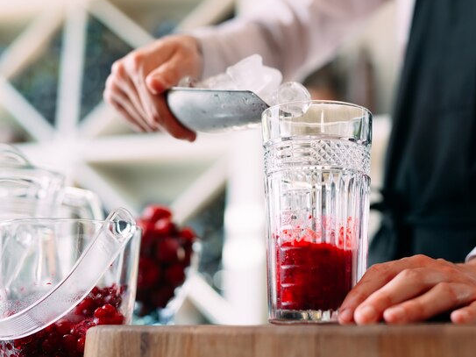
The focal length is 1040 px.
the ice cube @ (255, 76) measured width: 1.0 in.
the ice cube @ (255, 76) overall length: 1.5 in.
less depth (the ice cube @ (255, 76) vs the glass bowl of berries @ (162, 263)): The ice cube.
